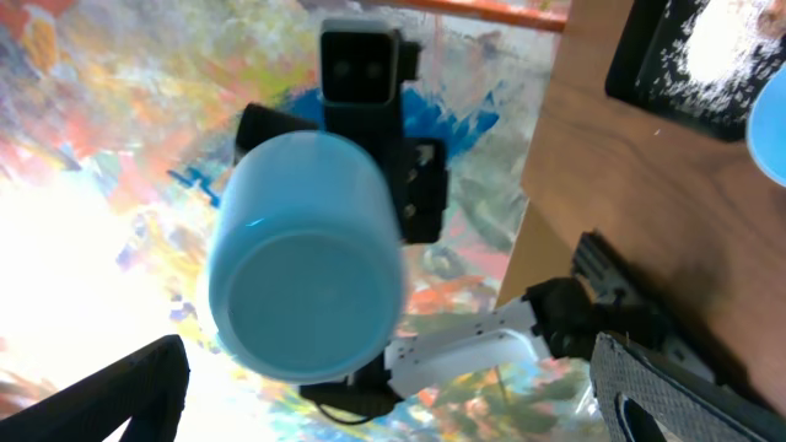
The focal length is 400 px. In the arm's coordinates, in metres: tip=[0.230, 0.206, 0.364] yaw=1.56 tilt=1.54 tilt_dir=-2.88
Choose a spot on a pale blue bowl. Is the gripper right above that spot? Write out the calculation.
Pale blue bowl: pixel (768, 114)
Where the gripper would land: right of the image
Error right in the image ≈ -0.016 m
Error up in the image ≈ 0.251 m
Image right, in the arm's axes = (cos(yaw), sin(yaw)) = (cos(1.56), sin(1.56)) = (0.011, 1.000)
Image up, in the arm's axes = (-sin(yaw), cos(yaw)) = (-1.000, 0.011)
Move = error right × image right + error up × image up = -0.016 × (0.011, 1.000) + 0.251 × (-1.000, 0.011) = (-0.251, -0.013) m
Target = tip + move = (0.230, 0.206) + (-0.251, -0.013) = (-0.021, 0.193) m
Length of the move = √((-0.251)² + (-0.013)²) = 0.251 m
Lined up (within 0.02 m)? 0.251 ≥ 0.02, so no
